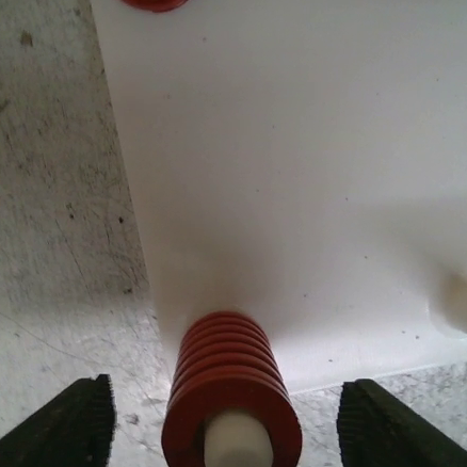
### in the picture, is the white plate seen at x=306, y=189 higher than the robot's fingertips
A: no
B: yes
B

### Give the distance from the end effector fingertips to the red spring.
0.011 m

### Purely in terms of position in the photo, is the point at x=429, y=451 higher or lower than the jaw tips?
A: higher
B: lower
B

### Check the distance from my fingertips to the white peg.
0.017 m

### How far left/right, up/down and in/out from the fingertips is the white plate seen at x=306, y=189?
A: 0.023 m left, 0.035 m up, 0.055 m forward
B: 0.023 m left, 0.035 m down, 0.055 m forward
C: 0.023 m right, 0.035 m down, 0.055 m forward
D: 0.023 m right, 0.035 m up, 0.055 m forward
D

